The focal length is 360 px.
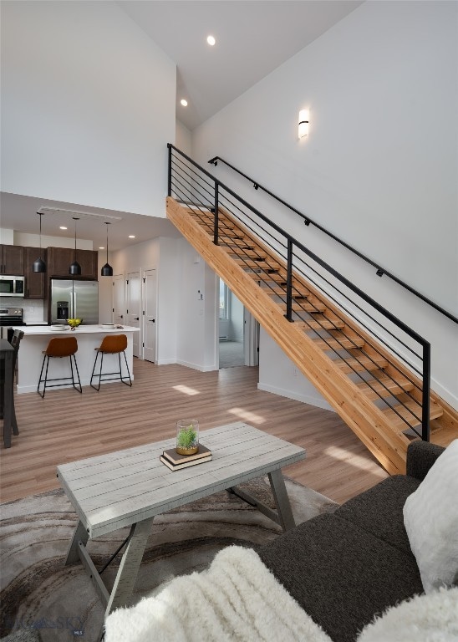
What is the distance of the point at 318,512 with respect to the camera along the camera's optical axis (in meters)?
2.42

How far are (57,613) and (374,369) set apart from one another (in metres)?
3.31

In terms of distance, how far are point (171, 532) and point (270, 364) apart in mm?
3689

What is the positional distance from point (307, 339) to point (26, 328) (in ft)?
16.0

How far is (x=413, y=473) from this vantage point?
1934mm

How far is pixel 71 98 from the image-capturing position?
16.7ft

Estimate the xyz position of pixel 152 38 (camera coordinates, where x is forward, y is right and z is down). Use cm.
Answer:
(580, -122, -452)

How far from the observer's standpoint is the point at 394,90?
13.0 feet

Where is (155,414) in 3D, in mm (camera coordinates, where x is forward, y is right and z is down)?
(4480, -903, 1151)

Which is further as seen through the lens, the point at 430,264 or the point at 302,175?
the point at 302,175

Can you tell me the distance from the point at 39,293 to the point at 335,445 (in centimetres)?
694

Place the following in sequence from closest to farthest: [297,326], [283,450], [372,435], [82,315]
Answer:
[283,450], [372,435], [297,326], [82,315]

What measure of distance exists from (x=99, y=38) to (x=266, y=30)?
2449 millimetres

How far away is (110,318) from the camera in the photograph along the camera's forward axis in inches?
395

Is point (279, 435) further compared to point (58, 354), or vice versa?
point (58, 354)

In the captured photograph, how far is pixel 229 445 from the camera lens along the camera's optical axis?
2.22 meters

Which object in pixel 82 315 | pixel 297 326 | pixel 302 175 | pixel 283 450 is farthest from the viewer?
pixel 82 315

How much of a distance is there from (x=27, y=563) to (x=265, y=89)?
21.2 feet

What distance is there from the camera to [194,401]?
506 centimetres

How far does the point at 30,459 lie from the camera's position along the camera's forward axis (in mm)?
3186

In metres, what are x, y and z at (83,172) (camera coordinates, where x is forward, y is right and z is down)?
(5.20, -2.09, -2.12)

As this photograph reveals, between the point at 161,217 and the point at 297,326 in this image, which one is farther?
the point at 161,217

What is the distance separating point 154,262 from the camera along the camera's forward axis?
26.0 ft
